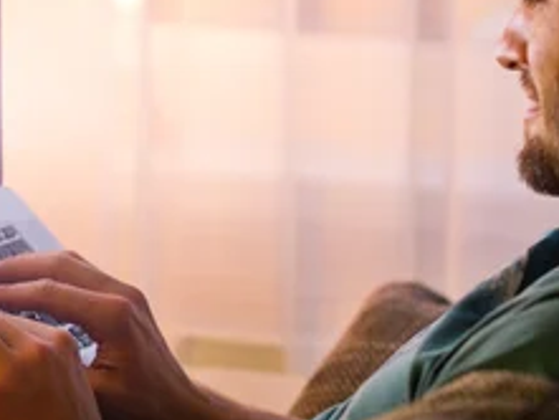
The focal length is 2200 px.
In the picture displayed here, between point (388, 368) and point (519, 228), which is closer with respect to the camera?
point (388, 368)

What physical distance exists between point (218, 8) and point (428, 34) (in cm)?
29

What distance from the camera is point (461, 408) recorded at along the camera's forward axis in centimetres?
116

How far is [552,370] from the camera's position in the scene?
4.03ft

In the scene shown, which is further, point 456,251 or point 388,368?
point 456,251

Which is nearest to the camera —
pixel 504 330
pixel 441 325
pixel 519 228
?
pixel 504 330

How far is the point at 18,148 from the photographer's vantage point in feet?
10.3

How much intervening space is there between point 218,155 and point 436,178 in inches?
12.1

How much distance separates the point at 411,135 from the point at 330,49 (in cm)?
16

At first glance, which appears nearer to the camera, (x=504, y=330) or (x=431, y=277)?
(x=504, y=330)

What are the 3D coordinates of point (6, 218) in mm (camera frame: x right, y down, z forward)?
(-252, 8, 2022)

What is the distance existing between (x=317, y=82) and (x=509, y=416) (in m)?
1.89

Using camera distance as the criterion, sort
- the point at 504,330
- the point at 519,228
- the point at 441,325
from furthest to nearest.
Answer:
the point at 519,228 > the point at 441,325 > the point at 504,330

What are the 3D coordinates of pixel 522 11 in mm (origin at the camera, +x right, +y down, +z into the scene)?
(182, -149, 1659)

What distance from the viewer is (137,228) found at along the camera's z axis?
10.2 feet

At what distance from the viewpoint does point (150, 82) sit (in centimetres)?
308

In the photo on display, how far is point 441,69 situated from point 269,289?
394mm

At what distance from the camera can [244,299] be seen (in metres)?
3.11

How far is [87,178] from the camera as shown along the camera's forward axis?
3109 mm

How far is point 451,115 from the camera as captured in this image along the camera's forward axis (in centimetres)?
299

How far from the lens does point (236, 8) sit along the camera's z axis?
304 centimetres

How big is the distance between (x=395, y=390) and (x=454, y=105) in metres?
1.55

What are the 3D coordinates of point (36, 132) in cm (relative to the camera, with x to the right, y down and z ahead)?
(-34, -11, 311)
